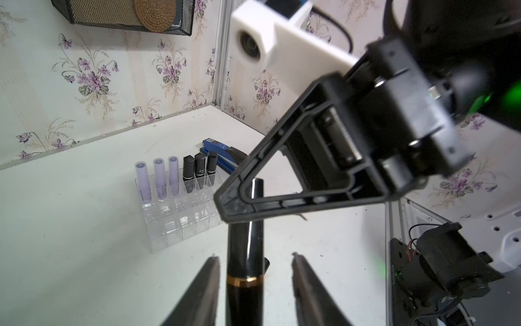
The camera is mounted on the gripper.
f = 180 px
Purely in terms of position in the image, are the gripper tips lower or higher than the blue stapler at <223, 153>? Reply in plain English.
In the image, the gripper tips appear lower than the blue stapler at <223, 153>.

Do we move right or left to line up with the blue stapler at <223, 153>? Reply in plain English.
Relative to the gripper, the blue stapler at <223, 153> is on the left.

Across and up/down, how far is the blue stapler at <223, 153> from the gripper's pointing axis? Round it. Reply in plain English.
To line the gripper up with the blue stapler at <223, 153> in its own frame, it should move 0.09 metres left and 0.11 metres down.

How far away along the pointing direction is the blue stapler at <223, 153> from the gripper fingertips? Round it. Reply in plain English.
Counting only the direction the gripper points, the blue stapler at <223, 153> is ahead of the jaw tips by 0.37 metres.

